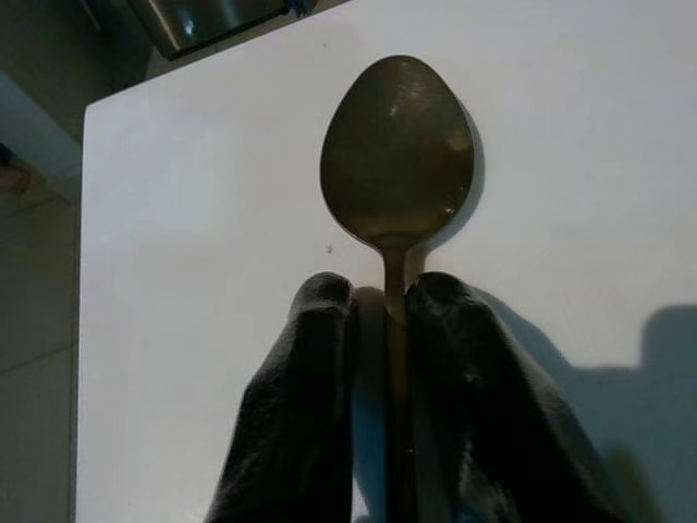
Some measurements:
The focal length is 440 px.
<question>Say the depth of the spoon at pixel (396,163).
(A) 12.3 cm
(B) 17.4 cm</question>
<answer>(A) 12.3 cm</answer>
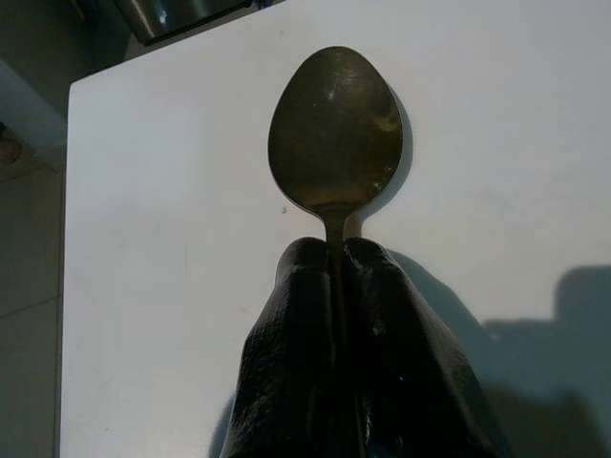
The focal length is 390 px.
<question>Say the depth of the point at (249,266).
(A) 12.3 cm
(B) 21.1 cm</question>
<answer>(A) 12.3 cm</answer>
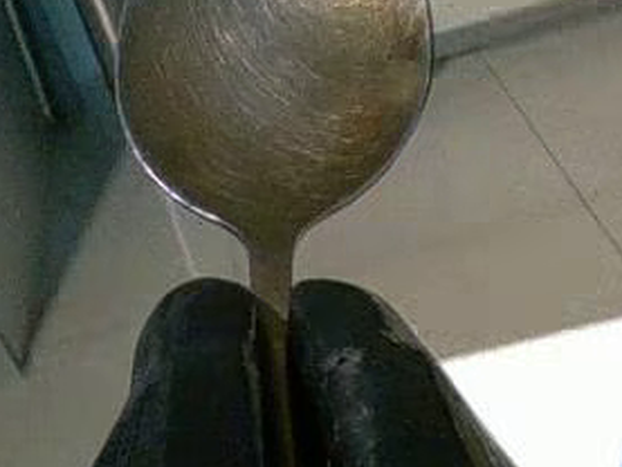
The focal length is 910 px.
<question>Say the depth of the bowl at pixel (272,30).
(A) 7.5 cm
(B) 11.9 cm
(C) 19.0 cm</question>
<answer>(B) 11.9 cm</answer>
